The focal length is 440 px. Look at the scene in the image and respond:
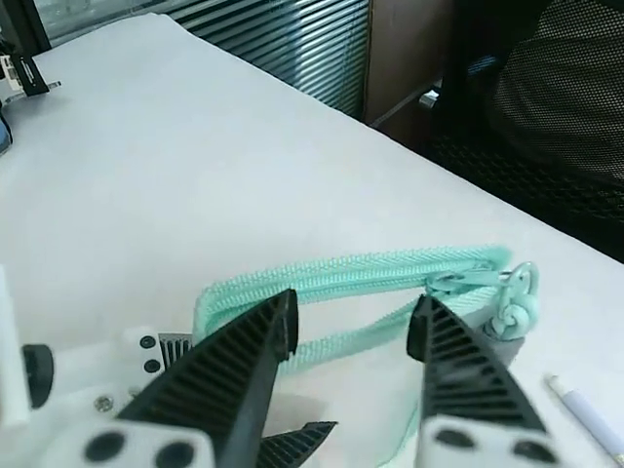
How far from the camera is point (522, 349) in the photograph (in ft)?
1.21

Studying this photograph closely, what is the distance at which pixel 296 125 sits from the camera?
1.791 ft

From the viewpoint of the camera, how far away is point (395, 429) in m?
0.32

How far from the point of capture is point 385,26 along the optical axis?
128.7 cm

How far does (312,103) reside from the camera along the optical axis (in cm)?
57.9

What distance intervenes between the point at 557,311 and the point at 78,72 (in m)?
0.63

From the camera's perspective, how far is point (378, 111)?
1531mm

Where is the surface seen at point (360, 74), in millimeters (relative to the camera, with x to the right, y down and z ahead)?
(123, -518, 1425)

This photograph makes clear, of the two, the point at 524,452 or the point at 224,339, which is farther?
the point at 224,339

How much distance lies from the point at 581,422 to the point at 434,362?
1.009ft

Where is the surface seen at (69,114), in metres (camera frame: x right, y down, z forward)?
(-0.298, -0.142, 0.521)

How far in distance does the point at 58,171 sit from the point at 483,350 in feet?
1.58

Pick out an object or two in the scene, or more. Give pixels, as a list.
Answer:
- black mesh chair [565, 116]

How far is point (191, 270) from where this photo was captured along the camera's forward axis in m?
0.39

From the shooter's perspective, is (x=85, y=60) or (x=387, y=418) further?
(x=85, y=60)

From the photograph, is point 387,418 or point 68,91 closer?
point 387,418

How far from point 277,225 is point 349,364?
0.515 ft

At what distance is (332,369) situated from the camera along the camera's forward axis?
34.1 cm
